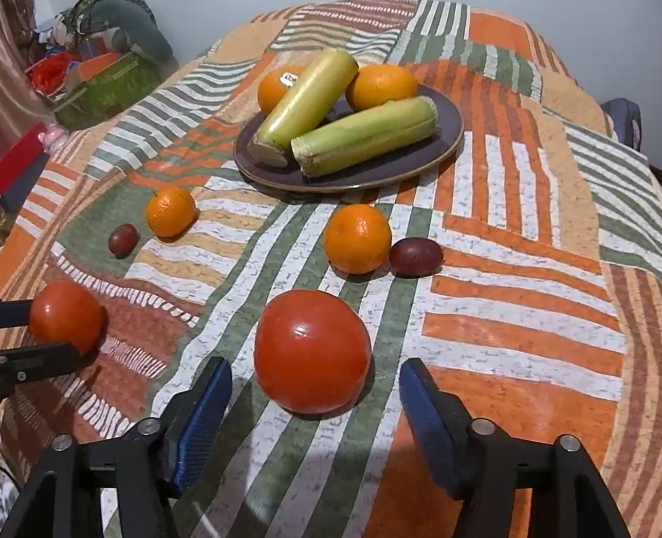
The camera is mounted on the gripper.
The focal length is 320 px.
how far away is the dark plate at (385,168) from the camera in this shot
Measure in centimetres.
approximately 21.0 cm
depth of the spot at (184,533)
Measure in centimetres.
approximately 7.7 cm
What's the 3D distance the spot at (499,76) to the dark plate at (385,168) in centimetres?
approximately 28.9 cm
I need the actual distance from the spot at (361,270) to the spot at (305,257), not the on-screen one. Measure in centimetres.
approximately 3.6 cm
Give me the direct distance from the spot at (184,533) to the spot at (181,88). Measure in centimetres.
approximately 50.6 cm
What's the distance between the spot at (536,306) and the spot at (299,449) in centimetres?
approximately 12.7 cm
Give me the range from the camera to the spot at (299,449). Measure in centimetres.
approximately 10.8 cm
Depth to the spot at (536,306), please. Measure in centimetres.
approximately 13.3 cm
